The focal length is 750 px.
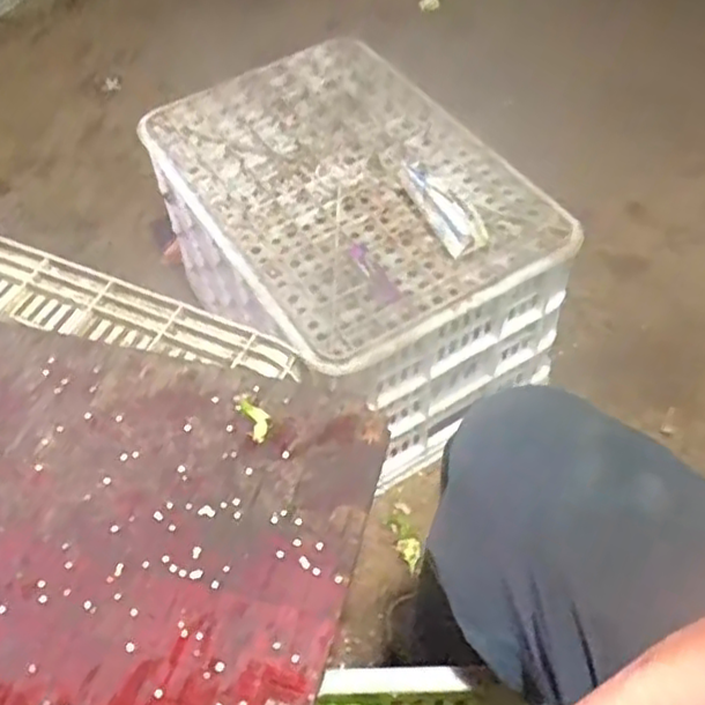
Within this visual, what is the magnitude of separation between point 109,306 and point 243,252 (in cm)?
16.5

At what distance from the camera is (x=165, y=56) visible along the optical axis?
146.0 centimetres

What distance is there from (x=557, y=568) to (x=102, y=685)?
30.3 cm

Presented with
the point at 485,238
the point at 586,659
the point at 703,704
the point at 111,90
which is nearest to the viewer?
the point at 703,704

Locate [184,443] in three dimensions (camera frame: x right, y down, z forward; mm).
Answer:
(-132, 71, 588)

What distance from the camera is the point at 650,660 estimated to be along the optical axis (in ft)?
1.234

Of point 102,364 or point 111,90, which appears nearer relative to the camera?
point 102,364

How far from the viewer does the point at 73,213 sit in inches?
47.97

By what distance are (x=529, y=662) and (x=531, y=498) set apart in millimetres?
102

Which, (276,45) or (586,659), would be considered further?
(276,45)

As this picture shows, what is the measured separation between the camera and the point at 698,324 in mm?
1051

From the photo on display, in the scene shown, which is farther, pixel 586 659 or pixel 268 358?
pixel 268 358

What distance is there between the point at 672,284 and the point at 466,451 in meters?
0.773

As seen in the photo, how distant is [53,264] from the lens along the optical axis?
28.38 inches

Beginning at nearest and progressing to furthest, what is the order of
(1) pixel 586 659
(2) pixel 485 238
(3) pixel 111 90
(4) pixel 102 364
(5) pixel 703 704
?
(5) pixel 703 704
(1) pixel 586 659
(4) pixel 102 364
(2) pixel 485 238
(3) pixel 111 90

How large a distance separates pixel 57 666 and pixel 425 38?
1223 mm

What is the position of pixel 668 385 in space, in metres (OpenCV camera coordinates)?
(0.422, 0.044, 1.001)

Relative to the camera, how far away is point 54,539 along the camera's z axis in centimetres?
54.6

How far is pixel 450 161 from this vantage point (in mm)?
866

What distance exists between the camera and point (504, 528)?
0.443 metres

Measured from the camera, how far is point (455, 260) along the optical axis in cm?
75.8

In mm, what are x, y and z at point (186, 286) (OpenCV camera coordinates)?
(-245, -98, 1109)

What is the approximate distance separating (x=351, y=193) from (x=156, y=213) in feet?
1.464
